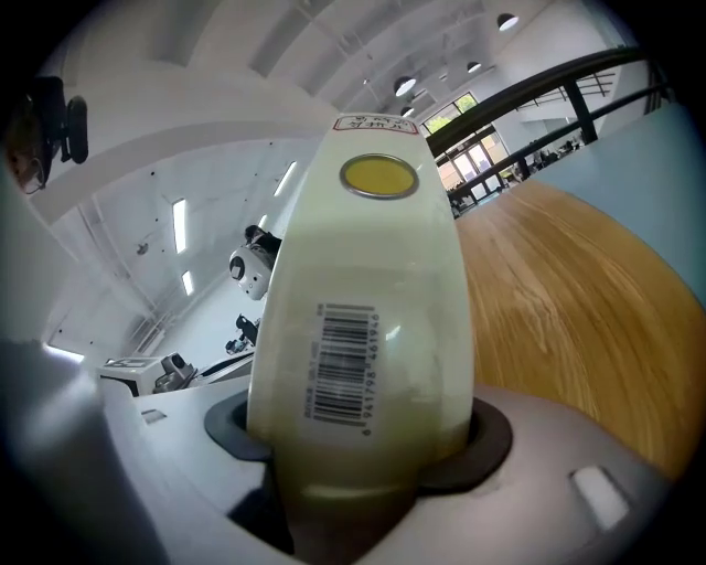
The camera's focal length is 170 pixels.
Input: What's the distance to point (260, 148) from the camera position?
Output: 3.12 metres
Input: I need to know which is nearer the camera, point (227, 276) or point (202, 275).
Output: Point (202, 275)
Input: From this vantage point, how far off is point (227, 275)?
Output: 5.68 metres
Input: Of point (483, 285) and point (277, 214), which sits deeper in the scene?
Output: Point (277, 214)
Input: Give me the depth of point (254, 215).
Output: 5.20 metres
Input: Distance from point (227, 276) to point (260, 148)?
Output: 4.69 metres
